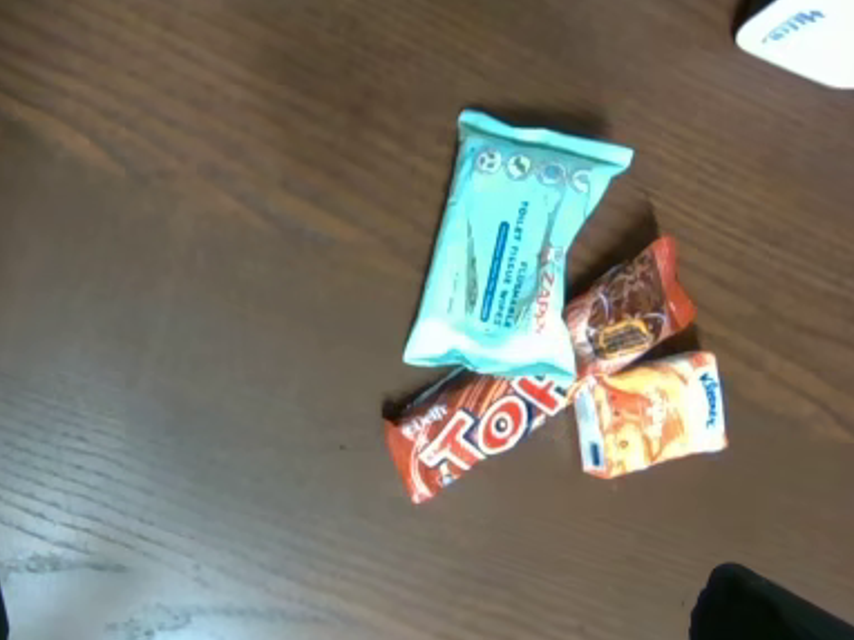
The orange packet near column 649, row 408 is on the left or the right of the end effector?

Right.

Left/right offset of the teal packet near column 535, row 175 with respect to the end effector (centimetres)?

Right 9.1 cm.

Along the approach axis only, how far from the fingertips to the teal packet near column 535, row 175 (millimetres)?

276 mm.

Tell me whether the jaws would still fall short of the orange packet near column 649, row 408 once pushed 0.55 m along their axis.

Nope.

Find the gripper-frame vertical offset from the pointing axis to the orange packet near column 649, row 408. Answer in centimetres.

Down 12.0 cm.

